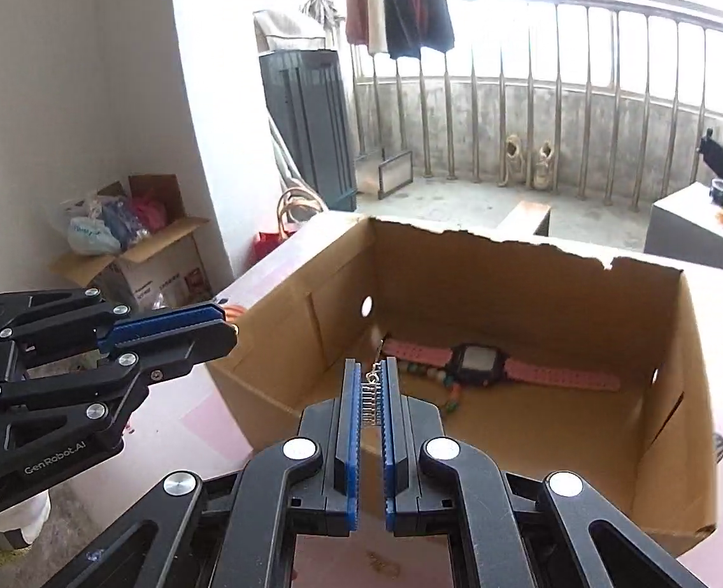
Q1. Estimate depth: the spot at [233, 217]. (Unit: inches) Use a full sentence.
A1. The estimated depth of the spot at [233, 217] from the camera is 44.6 inches.

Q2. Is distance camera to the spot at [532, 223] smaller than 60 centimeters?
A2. No.

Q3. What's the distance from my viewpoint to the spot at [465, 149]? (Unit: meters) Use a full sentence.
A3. Looking through the camera, the spot at [465, 149] is about 1.975 meters away.

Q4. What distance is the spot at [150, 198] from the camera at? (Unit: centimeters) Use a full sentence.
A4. The spot at [150, 198] sits 117.1 centimeters from the camera.

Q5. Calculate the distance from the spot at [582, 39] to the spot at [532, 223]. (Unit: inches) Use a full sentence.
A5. The distance of the spot at [582, 39] from the spot at [532, 223] is about 40.6 inches.

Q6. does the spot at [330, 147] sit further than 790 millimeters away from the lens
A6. Yes.

